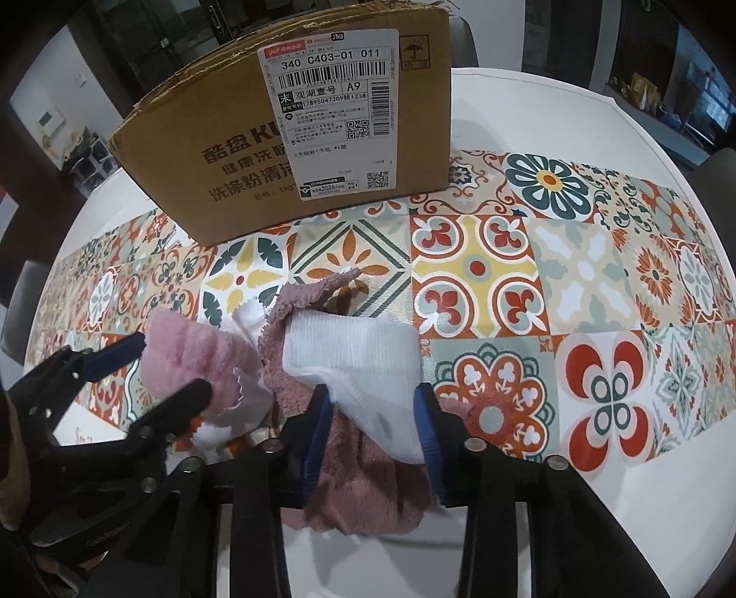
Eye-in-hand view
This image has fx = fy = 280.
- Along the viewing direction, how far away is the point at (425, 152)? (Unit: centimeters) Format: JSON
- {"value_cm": 17.2}
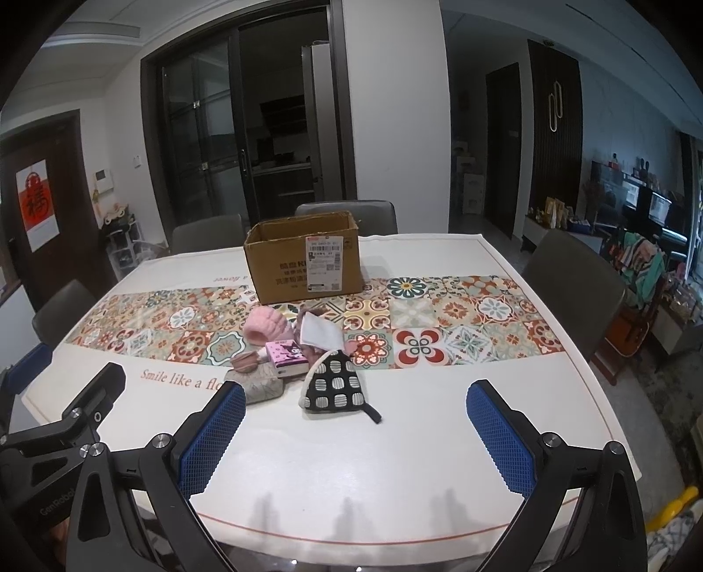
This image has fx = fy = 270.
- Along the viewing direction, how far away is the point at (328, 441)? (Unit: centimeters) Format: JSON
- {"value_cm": 31.6}
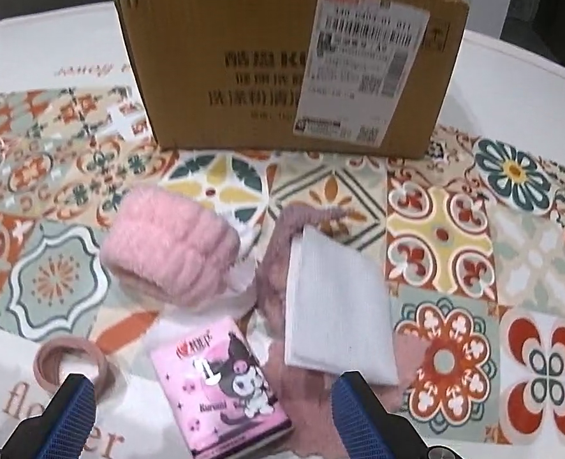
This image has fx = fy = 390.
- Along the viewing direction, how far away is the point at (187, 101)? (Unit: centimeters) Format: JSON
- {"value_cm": 27.9}
